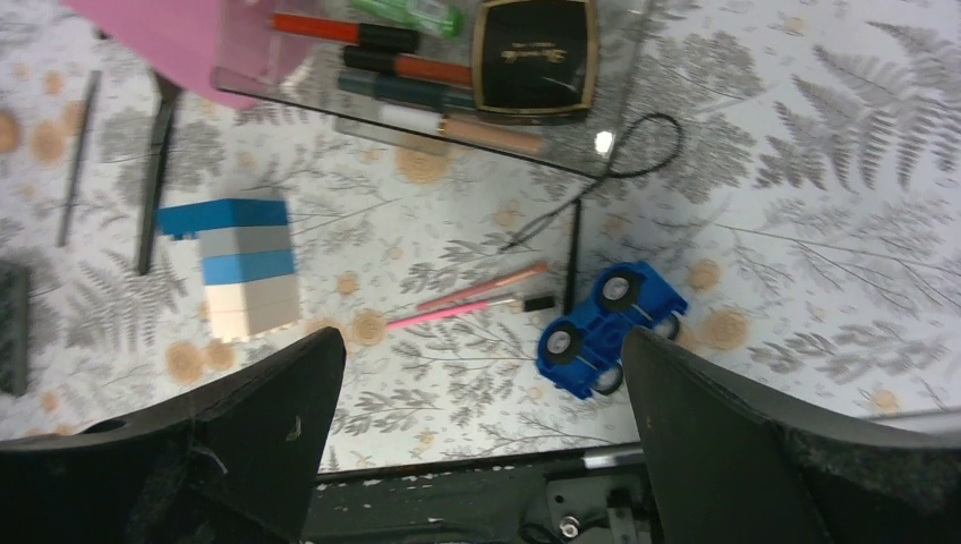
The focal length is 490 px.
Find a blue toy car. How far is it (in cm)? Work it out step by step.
Pixel: (612, 329)
Endpoints: (557, 385), (663, 279)
Size in pixels = sqrt((663 - 557)^2 + (385 - 279)^2) = 150 px
Real size: about 9.5 cm
Distance from the camera = focal length * real size / size in pixels = 490 * 9.5 / 150 = 31.0 cm
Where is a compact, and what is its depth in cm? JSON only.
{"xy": [533, 54], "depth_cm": 25.6}
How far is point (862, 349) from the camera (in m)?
0.31
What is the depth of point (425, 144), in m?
0.36
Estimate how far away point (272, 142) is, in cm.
38.9
